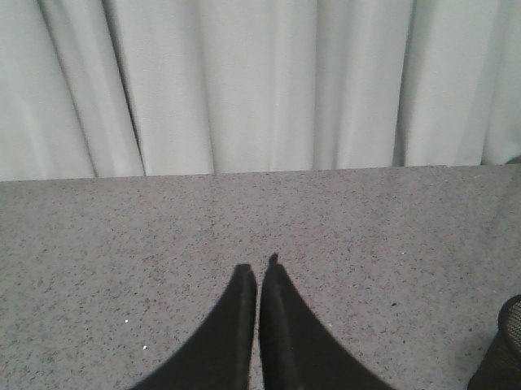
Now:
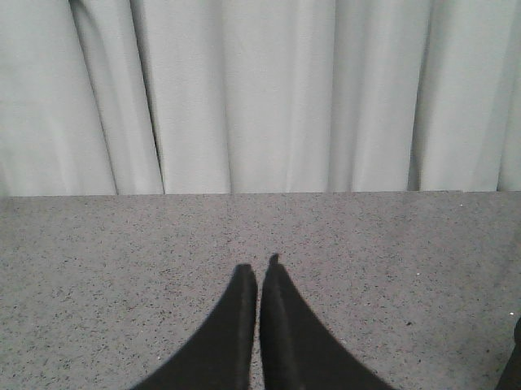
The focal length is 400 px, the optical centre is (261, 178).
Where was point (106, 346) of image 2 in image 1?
[90, 337]
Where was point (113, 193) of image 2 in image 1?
[91, 176]
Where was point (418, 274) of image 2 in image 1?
[402, 253]
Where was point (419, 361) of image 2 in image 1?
[404, 342]
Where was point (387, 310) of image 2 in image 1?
[372, 291]
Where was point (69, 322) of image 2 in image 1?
[51, 314]
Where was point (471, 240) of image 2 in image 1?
[455, 217]
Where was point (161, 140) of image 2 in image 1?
[140, 121]
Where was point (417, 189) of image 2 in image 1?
[402, 164]
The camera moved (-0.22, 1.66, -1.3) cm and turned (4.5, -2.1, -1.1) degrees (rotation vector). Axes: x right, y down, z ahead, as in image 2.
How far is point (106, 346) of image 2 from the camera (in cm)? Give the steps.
Match in image 1: (90, 337)
Lens distortion: small
Without the rotation = (90, 337) rotated by (-4.5, 2.1, 1.1) degrees = (98, 369)
Disparity in y = 369 − 346 = 23 px
Pixels from centre = 369 − 178 = 191 px
Depth = (focal length × move down − pixels from centre × move ahead) / disparity = (400 × 1.66 − 191 × (-1.3)) / 23 = (664 − (-248.3)) / 23 = 912.3 / 23 = 39.7 cm
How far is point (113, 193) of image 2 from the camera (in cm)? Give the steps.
Match in image 1: (91, 176)
Lens distortion: small
Without the rotation = (91, 176) rotated by (-4.5, 2.1, 1.1) degrees = (107, 204)
Disparity in y = 204 − 193 = 11 px
Pixels from centre = 204 − 178 = 26 px
Depth = (focal length × move down − pixels from centre × move ahead) / disparity = (400 × 1.66 − 26 × (-1.3)) / 11 = (664 − (-33.8)) / 11 = 697.8 / 11 = 63.4 cm
